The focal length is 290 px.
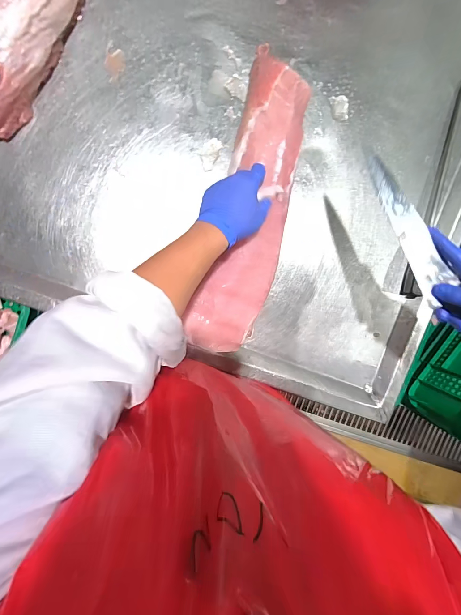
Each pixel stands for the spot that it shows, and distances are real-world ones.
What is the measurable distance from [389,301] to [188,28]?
24.28 inches

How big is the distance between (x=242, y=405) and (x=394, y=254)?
1.424ft

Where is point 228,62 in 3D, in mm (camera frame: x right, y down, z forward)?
(-4, -436, 518)

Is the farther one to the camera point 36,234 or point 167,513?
point 36,234

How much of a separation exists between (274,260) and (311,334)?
0.553 ft

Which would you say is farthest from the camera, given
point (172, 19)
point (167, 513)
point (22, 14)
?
point (172, 19)

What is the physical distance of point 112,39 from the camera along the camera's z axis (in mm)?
501

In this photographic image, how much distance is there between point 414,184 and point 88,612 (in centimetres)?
71.2

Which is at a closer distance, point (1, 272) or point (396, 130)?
point (1, 272)

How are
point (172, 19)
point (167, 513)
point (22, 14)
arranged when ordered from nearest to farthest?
point (167, 513) < point (22, 14) < point (172, 19)

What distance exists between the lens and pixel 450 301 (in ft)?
1.21

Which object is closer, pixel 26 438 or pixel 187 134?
pixel 26 438

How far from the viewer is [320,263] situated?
560mm

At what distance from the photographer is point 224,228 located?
1.281ft

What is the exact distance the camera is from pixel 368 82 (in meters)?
0.54

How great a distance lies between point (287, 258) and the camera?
1.796 ft

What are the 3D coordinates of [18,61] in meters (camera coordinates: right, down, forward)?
(-0.326, -0.378, 0.448)

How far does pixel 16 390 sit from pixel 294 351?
1.469 ft

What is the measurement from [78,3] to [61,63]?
101 mm

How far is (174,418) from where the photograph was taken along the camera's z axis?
11.00 inches

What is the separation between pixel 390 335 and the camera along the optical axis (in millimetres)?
578

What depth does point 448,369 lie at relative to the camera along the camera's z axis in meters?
0.93

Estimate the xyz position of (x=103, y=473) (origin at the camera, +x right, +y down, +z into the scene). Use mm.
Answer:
(-94, 122, 214)
